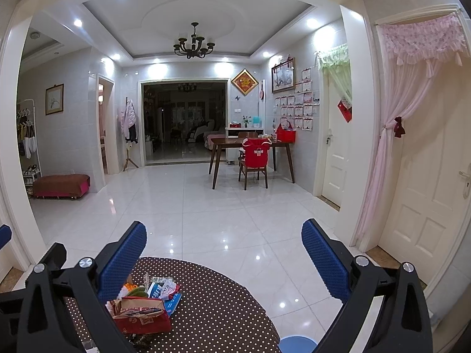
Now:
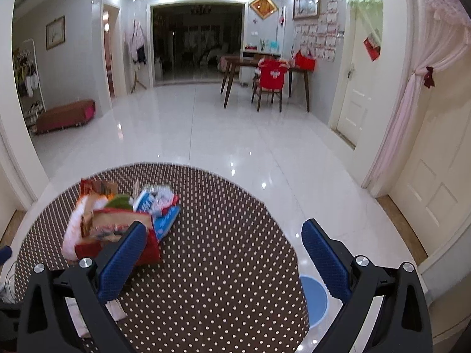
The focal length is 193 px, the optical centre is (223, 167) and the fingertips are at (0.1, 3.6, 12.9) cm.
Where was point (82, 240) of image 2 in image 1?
[115, 316]
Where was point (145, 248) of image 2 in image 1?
[161, 322]
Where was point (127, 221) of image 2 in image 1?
[146, 304]
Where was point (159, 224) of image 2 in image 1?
[168, 305]
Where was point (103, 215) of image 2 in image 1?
[129, 300]
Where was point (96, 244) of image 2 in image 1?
[126, 319]
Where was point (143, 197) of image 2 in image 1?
[153, 286]
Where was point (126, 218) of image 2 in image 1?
[145, 302]
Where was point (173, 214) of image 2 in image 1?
[177, 298]
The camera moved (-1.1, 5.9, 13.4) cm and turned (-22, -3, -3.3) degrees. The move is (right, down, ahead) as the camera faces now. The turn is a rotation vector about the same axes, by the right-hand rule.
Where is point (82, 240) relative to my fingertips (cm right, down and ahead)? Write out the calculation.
Same point in image 1: (115, 316)
Lens distortion: too large to triangulate
Depth by eye ≈ 19.2 cm
Right of the camera ≈ -18.8 cm
Down from the camera ≈ 9.7 cm
From the fingertips = (right, down, depth) - fingertips = (-18.8, 9.7, 19.2) - (0.1, 3.6, 12.9) = (-18.9, 6.1, 6.3) cm
Between the fingers? no
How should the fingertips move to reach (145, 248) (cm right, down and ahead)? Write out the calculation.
Same point in image 1: (161, 322)
Lens distortion: too large to triangulate
Depth by eye ≈ 22.3 cm
Right of the camera ≈ -10.2 cm
Down from the camera ≈ 10.6 cm
From the fingertips = (right, down, depth) - fingertips = (-10.2, 10.6, 22.3) - (0.1, 3.6, 12.9) = (-10.3, 7.0, 9.4) cm
Between the fingers? no
